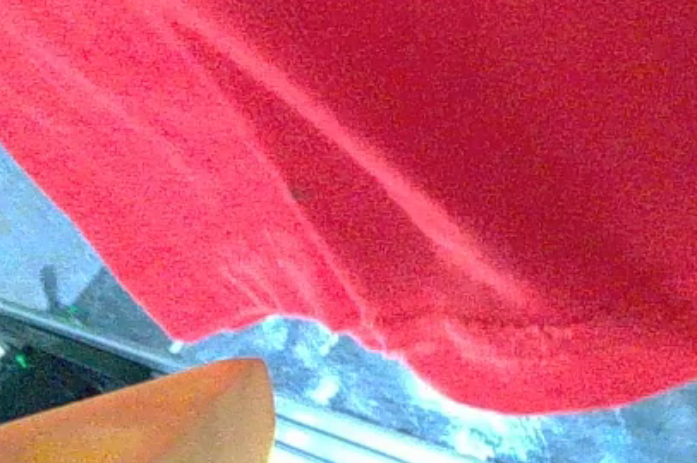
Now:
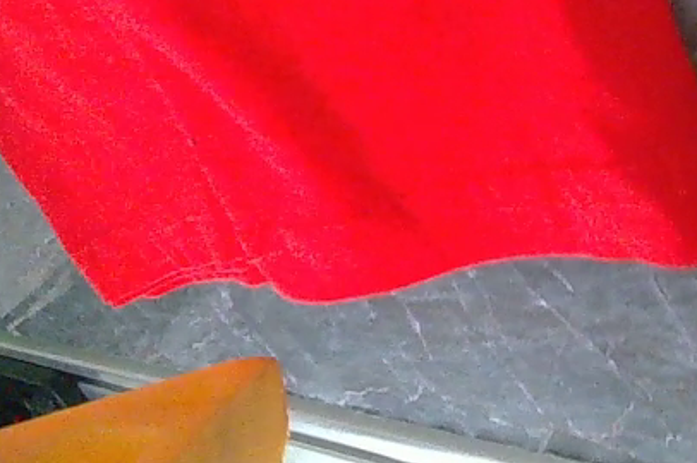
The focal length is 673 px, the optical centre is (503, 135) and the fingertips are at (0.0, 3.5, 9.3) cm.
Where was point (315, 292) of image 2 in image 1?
[493, 399]
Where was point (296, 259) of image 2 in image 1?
[467, 361]
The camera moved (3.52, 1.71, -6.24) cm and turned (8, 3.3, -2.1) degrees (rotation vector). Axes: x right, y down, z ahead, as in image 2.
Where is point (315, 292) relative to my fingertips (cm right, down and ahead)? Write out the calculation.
Same point in image 1: (493, 399)
Lens distortion: small
Corrected for the turn = (493, 399) rotated by (-8, -3.3, 2.1) degrees = (440, 514)
Shift in y = 514 - 292 = 222 px
Pixels from centre = 514 - 135 = 379 px
Depth = (focal length × move down - pixels from centre × move ahead) / shift = (673 × 1.71 - 379 × (-6.24)) / 222 = (1150.83 - (-2364.96)) / 222 = 3515.79 / 222 = 15.8 cm
Right of the camera = (x - centre x) × depth / focal length = (315 - 503) × 15.8 / 673 = -4.4 cm
Down from the camera = (y - centre y) × depth / focal length = (292 - 135) × 15.8 / 673 = 3.7 cm
From the fingertips = (right, down, depth) - fingertips = (-4.4, 3.7, 15.8) - (0.0, 3.5, 9.3) = (-4.4, 0.2, 6.5) cm
If I closed now, would that point be between the fingertips? no
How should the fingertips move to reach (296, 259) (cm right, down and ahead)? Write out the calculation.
Same point in image 1: (467, 361)
Lens distortion: small
Corrected for the turn = (467, 361) rotated by (-8, -3.3, 2.1) degrees = (414, 471)
Shift in y = 471 - 259 = 212 px
Pixels from centre = 471 - 135 = 336 px
Depth = (focal length × move down - pixels from centre × move ahead) / shift = (673 × 1.71 - 336 × (-6.24)) / 212 = (1150.83 - (-2096.64)) / 212 = 3247.47 / 212 = 15.3 cm
Right of the camera = (x - centre x) × depth / focal length = (296 - 503) × 15.3 / 673 = -4.7 cm
Down from the camera = (y - centre y) × depth / focal length = (259 - 135) × 15.3 / 673 = 2.8 cm
From the fingertips = (right, down, depth) - fingertips = (-4.7, 2.8, 15.3) - (0.0, 3.5, 9.3) = (-4.7, -0.7, 6.0) cm
If I closed now, would that point be between the fingertips? no
